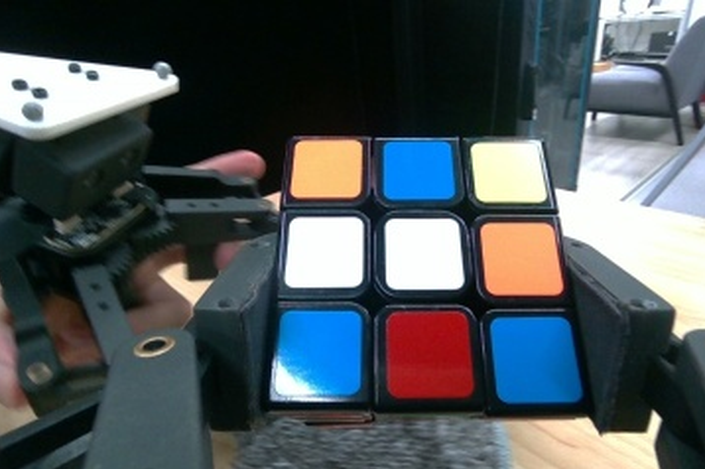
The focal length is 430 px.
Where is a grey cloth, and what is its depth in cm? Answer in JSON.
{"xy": [444, 444], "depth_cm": 19.4}
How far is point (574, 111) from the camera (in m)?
1.83
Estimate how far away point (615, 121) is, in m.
3.54
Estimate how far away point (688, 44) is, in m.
2.73
